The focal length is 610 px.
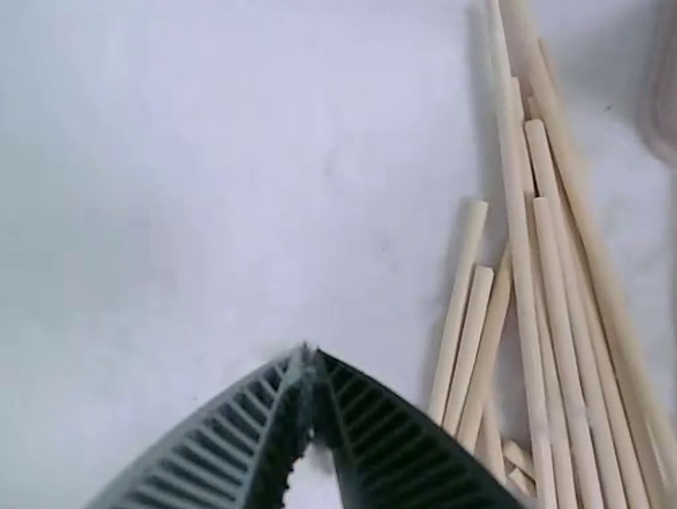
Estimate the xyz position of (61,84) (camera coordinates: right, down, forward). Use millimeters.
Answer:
(-89, -55, 198)

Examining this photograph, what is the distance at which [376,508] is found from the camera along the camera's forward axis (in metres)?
0.090

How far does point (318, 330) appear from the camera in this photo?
194 millimetres

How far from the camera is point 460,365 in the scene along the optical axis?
185mm

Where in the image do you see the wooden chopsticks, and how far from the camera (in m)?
(546, 334), 0.183 m

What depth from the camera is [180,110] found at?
0.195 meters

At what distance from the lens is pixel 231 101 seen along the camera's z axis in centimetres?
19.4

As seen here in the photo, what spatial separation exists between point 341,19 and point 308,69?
1.9cm

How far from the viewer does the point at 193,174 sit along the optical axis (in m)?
0.196

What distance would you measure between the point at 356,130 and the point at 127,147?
7.4 centimetres

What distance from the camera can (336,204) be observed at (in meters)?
0.193

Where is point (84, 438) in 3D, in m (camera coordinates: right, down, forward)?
(-0.083, 0.060, 0.201)

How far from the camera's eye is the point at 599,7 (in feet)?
0.611

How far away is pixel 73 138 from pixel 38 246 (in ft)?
0.121

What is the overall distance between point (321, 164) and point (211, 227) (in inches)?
1.61
